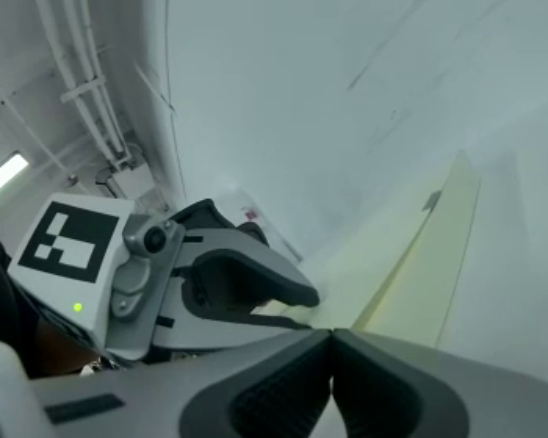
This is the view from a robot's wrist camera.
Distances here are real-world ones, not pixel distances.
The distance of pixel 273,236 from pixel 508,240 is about 148 cm.
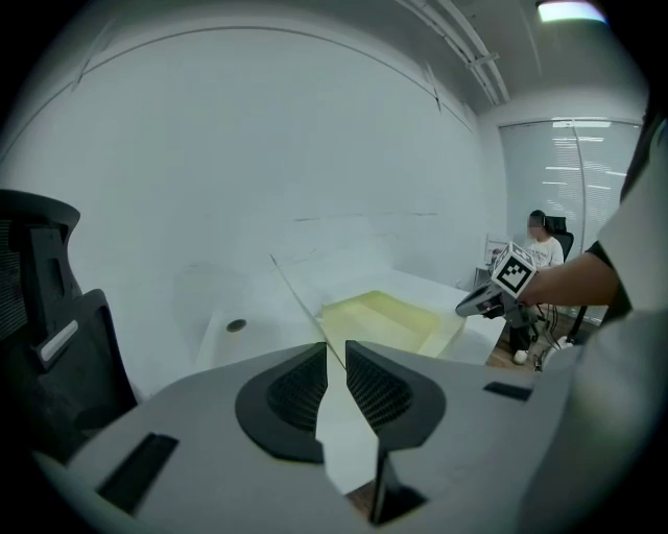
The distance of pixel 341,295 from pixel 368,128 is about 84 cm.
